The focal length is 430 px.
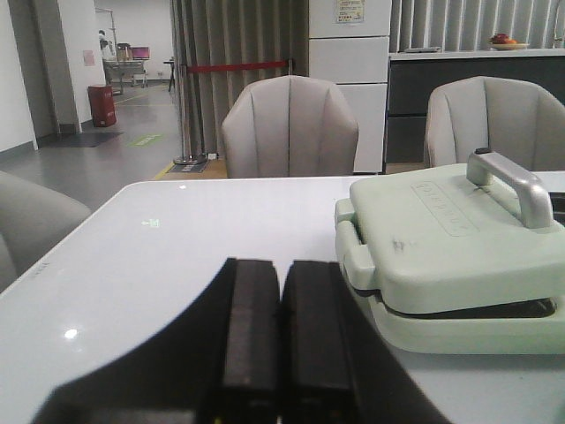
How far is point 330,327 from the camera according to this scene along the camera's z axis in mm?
87

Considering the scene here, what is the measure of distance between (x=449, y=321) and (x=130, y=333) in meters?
0.31

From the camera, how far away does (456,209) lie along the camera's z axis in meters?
0.43

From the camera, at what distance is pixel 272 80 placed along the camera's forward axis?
5.437ft

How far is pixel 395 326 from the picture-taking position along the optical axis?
35.5 cm

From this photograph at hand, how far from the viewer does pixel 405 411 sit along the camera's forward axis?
66 millimetres

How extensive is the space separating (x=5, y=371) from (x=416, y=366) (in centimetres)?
36.9

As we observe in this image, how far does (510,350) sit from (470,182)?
0.626ft

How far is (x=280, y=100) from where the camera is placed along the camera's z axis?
63.52 inches

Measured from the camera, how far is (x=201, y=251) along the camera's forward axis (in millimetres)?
622

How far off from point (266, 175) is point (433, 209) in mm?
1232

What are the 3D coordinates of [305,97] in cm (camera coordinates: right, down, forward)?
(8.3, -35.0, 160.0)

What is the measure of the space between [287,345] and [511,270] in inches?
12.21

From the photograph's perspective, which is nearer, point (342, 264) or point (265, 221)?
point (342, 264)

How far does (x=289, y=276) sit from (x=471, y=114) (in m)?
1.40

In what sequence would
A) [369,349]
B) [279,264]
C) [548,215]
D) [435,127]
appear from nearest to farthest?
[369,349], [548,215], [279,264], [435,127]

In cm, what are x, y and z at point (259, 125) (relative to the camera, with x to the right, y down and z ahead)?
(-9.0, -24.8, 161.2)

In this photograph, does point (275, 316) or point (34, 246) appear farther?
point (34, 246)

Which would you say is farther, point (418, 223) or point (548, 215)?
point (418, 223)

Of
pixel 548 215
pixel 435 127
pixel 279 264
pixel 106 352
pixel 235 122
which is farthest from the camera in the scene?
pixel 235 122

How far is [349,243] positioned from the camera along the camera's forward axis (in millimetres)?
446

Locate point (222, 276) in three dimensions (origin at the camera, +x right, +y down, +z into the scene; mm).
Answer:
(-15, 20, 105)

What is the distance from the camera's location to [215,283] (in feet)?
0.33
